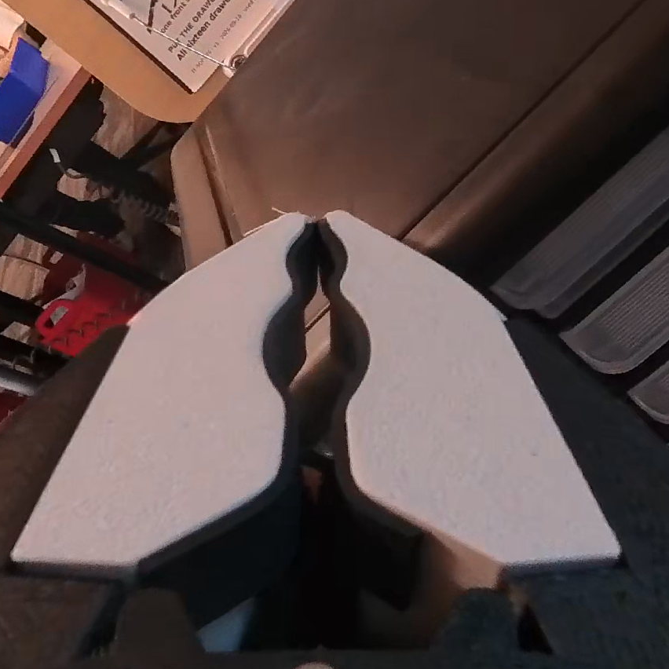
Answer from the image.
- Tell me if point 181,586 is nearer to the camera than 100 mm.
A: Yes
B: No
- A: Yes
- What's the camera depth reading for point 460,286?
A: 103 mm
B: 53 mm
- A: 103 mm
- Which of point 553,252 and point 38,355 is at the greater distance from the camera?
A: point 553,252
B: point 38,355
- B: point 38,355
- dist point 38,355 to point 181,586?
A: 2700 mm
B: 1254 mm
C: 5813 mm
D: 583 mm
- A: 2700 mm
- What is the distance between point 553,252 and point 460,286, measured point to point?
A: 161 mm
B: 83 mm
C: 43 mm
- C: 43 mm
